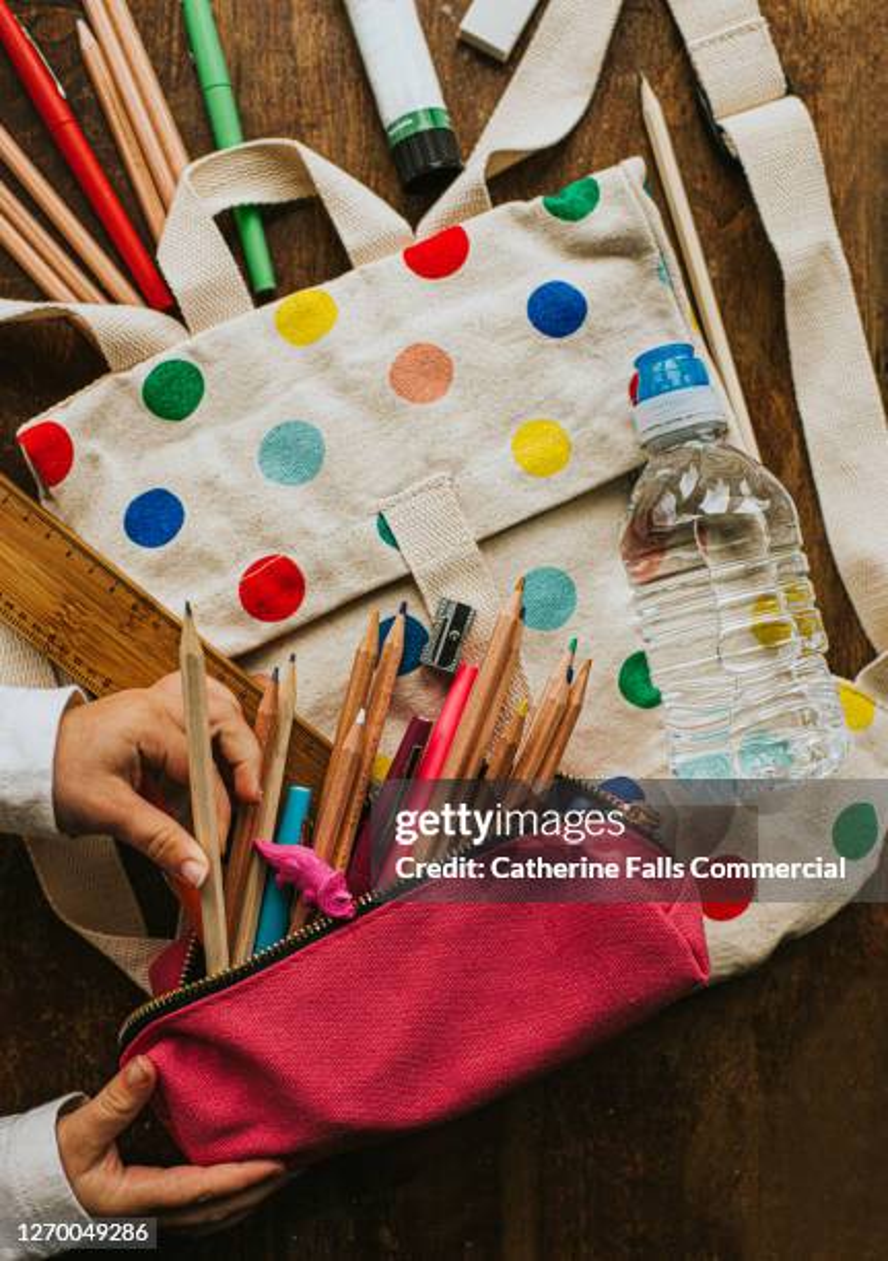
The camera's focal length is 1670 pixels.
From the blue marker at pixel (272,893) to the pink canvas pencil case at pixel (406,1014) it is 70 mm.
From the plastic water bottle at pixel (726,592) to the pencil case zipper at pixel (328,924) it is 235 mm.
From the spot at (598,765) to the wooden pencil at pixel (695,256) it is 224 mm.
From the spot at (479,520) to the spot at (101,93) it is 244 mm.
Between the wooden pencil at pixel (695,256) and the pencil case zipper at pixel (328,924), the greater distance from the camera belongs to the wooden pencil.
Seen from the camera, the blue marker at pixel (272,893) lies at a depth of 645 mm.
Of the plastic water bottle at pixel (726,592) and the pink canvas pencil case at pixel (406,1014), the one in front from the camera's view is the pink canvas pencil case.
